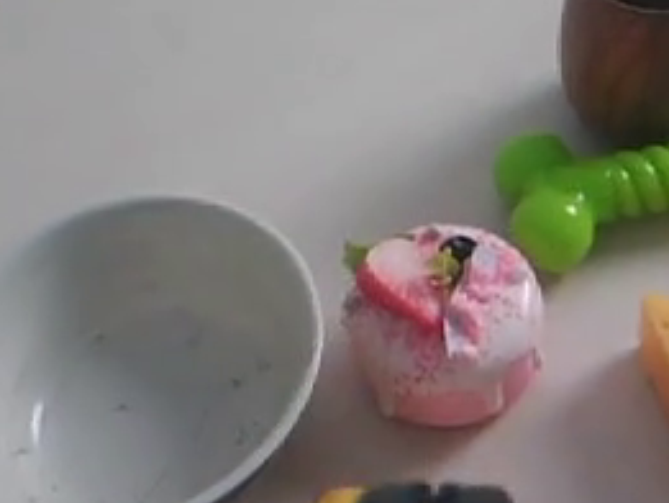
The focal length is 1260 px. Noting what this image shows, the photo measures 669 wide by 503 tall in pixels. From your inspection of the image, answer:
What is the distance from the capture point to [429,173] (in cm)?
49.9

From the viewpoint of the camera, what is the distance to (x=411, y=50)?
542 millimetres

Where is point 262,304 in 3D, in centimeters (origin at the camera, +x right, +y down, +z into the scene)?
(-2.4, 1.8, 43.2)

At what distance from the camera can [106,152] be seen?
53.2 cm

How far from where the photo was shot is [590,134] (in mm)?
498

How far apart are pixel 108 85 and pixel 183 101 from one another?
36 millimetres

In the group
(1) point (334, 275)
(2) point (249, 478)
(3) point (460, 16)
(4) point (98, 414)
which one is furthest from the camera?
(3) point (460, 16)

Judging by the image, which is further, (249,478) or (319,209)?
(319,209)

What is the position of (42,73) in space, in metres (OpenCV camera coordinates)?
(-0.127, -0.078, 0.566)

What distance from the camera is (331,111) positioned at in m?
0.527

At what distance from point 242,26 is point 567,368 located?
22.8 cm

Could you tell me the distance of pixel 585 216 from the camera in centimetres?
44.4

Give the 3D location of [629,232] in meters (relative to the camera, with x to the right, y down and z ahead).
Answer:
(0.110, -0.007, 0.465)

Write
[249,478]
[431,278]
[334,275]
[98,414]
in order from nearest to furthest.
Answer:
[249,478], [431,278], [98,414], [334,275]

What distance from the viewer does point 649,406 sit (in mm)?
420

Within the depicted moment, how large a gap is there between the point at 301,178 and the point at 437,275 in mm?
120

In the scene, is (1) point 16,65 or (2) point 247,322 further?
(1) point 16,65

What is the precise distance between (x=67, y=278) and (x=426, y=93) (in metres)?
0.171

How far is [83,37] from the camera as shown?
1.890 ft

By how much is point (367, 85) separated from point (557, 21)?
0.088 metres

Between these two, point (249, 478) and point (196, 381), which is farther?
point (196, 381)

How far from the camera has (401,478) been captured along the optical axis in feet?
1.376

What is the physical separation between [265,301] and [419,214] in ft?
0.281
